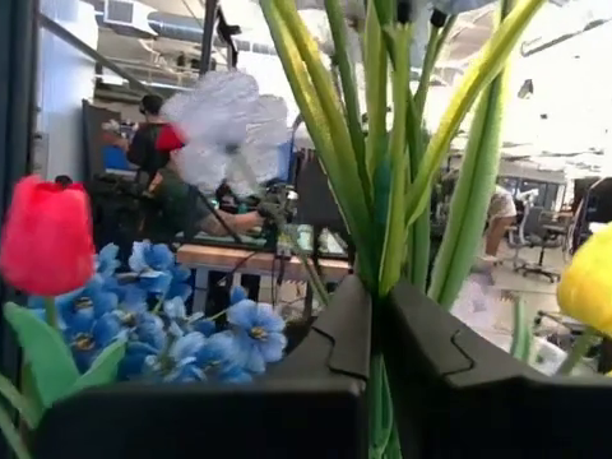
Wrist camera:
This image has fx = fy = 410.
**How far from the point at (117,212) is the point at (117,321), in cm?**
The distance from the point at (117,321) to the point at (117,212) is 183.4 cm.

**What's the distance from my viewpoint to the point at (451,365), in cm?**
From the viewpoint of this photo, the point at (451,365) is 6.1 cm away.

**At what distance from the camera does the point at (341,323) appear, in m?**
The camera sees the point at (341,323) at a depth of 0.076 m.

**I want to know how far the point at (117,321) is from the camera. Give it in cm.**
From where the picture was taken, the point at (117,321) is about 21.7 cm away.

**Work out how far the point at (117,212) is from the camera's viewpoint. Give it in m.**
Relative to the camera, the point at (117,212) sits at a depth of 1.889 m.

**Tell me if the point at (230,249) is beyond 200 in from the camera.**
no

